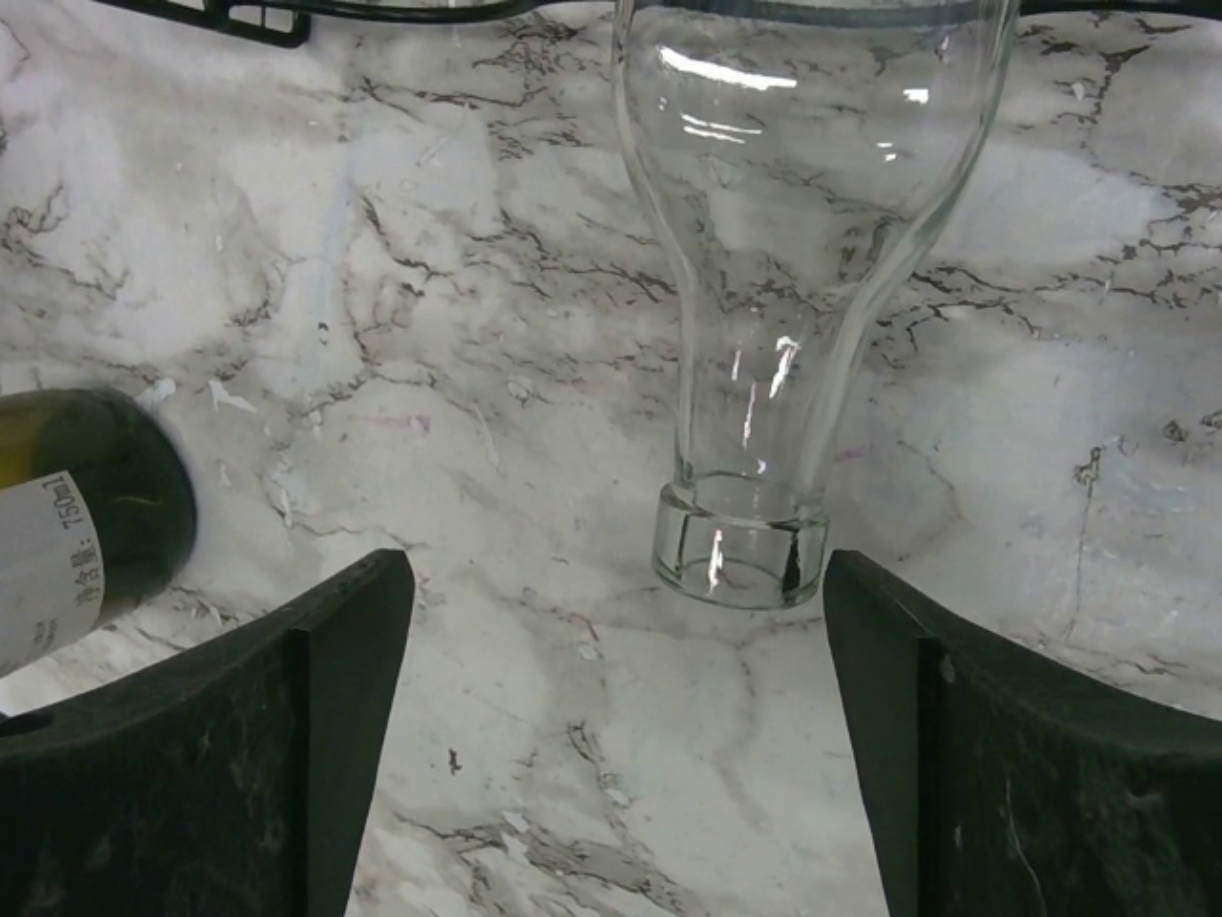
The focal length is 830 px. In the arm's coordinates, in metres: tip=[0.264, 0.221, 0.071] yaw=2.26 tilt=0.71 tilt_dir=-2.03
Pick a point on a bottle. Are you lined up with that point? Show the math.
Bottle: pixel (12, 497)
Spot straight below the gripper: (708, 488)
Offset right in the image ≈ -0.165 m
Offset up in the image ≈ -0.001 m
Image right, in the arm's axes = (cos(yaw), sin(yaw)) = (cos(2.26), sin(2.26)) = (-0.636, 0.772)
Image up, in the arm's axes = (-sin(yaw), cos(yaw)) = (-0.772, -0.636)
Move = offset right × image right + offset up × image up = -0.165 × (-0.636, 0.772) + (-0.001) × (-0.772, -0.636) = (0.106, -0.127) m
New position = tip + move = (0.264, 0.221) + (0.106, -0.127) = (0.370, 0.094) m
Length of the move = √(0.106² + (-0.127)²) = 0.165 m
Lined up (within 0.02 m)? 0.165 ≥ 0.02, so no
